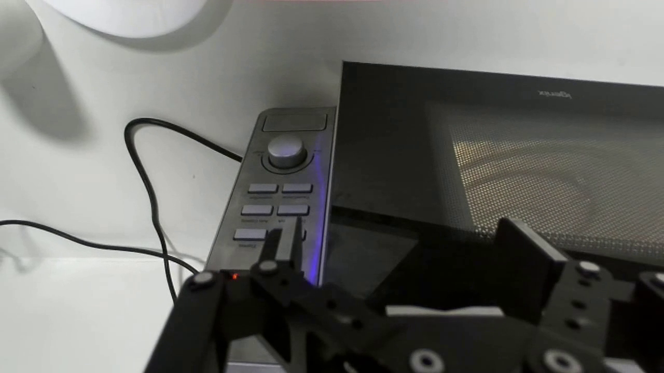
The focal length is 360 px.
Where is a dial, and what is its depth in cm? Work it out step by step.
Position in the image: (287, 152)
Edges: (267, 151), (306, 151)
Size in pixels = 306 - 267 = 39 px
Actual size ≈ 3.2 cm
Depth = focal length * actual size / size in pixels = 360 * 3.2 / 39 = 29.5 cm
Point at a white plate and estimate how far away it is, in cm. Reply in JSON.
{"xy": [127, 18], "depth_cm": 31.8}
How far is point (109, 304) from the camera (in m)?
0.578
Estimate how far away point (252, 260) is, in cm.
23.2
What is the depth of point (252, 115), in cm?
38.5
